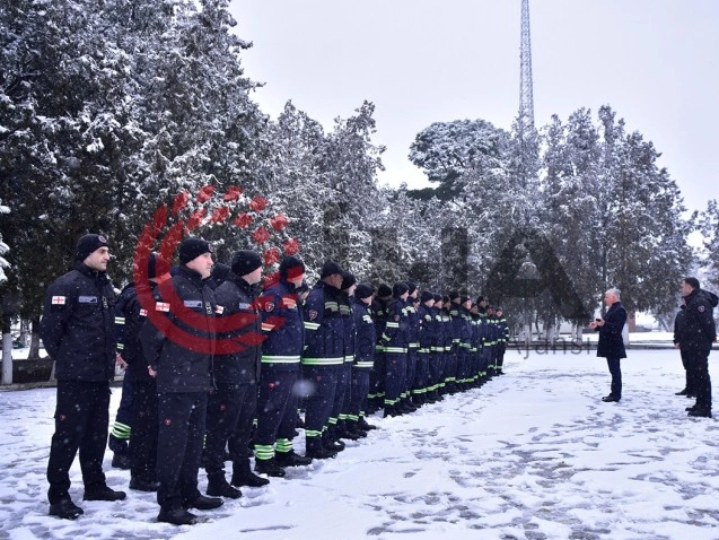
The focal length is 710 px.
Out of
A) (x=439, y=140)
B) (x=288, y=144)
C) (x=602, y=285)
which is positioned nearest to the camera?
(x=288, y=144)

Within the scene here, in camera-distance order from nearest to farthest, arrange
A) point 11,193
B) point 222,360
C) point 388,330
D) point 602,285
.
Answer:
point 222,360
point 388,330
point 11,193
point 602,285

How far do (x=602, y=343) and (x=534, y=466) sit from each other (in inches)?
271

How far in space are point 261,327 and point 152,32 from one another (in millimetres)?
21576

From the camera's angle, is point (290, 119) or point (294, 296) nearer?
point (294, 296)

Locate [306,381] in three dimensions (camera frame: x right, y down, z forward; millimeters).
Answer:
(-633, 1329, 8531)

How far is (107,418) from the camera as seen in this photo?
6.42 m

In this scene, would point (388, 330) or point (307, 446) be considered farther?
point (388, 330)

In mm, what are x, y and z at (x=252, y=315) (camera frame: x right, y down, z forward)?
(-1013, 432, 6755)

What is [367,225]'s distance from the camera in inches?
1357

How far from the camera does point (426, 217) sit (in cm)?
5728

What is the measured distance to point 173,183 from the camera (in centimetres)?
2046

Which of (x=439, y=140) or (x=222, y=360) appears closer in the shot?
(x=222, y=360)

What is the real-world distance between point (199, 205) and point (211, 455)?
15.5 metres

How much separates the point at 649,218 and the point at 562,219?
5278mm

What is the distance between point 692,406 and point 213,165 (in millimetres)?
16594

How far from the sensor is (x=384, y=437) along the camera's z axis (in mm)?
10046

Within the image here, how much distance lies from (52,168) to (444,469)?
49.9ft

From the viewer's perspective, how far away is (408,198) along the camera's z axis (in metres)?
56.0

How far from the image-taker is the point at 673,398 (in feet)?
47.5

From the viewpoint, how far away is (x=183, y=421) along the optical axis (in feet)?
18.9

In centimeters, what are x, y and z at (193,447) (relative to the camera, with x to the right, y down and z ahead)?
(-137, 147, 592)

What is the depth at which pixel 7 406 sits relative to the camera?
569 inches
